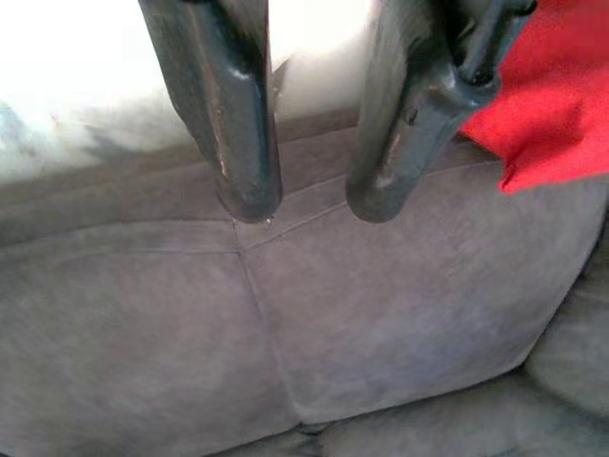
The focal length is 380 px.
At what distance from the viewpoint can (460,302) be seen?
0.529 meters

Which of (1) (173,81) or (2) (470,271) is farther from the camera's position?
(2) (470,271)

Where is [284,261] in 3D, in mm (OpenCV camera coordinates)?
(-30, 41, 466)

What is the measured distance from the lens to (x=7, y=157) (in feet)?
2.392

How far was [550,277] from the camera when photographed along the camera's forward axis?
54.9 cm

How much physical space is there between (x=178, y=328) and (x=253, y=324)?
95 millimetres

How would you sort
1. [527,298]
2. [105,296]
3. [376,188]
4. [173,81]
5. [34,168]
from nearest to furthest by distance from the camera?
[173,81], [376,188], [105,296], [527,298], [34,168]

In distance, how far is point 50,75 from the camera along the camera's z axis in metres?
0.651

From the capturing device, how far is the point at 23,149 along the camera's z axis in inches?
28.57

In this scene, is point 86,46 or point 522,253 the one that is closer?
point 522,253

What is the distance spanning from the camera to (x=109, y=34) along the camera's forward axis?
62.8 centimetres

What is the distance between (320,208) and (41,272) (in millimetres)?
347

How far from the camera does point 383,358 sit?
58.3cm

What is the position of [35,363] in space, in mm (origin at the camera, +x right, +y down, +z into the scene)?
(-330, 163, 455)

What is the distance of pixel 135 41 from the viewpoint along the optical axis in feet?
2.106

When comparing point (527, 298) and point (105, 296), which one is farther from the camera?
point (527, 298)

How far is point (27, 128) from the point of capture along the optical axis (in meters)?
0.701

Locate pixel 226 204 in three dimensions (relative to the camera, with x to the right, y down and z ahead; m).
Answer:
(-0.019, -0.006, 0.090)

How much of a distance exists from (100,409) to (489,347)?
60.8 centimetres

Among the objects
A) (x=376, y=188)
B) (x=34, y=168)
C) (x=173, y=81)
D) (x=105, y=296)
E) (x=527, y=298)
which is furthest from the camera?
(x=34, y=168)

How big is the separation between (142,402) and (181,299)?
17.8 centimetres

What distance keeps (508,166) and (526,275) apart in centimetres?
20.1

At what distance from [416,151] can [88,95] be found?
2.568 ft
